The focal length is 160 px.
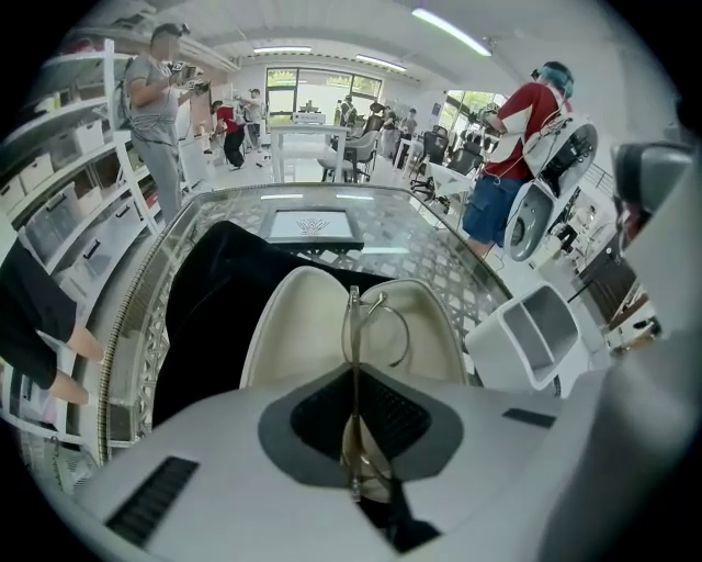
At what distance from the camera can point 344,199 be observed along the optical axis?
0.361m

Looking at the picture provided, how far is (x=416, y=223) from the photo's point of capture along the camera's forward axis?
0.350 meters

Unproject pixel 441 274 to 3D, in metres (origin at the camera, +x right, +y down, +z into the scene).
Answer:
(0.152, -0.009, 0.251)

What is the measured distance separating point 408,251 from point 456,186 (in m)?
1.175

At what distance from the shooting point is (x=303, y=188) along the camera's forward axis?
36.3 cm

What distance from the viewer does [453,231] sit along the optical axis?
350mm

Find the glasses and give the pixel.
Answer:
(372,324)

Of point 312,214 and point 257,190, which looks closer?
point 312,214

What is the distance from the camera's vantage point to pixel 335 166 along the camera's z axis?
1268 mm

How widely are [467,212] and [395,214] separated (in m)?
0.851

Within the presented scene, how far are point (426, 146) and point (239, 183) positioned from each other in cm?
292.7

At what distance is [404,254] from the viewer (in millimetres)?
270

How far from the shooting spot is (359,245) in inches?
9.21

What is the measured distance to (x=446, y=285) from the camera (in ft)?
0.777

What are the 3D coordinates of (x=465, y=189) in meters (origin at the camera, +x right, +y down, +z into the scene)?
(0.831, -0.652, 0.946)

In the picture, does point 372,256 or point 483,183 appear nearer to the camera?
point 372,256

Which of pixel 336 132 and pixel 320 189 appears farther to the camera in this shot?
pixel 336 132

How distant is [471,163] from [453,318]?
2.955m
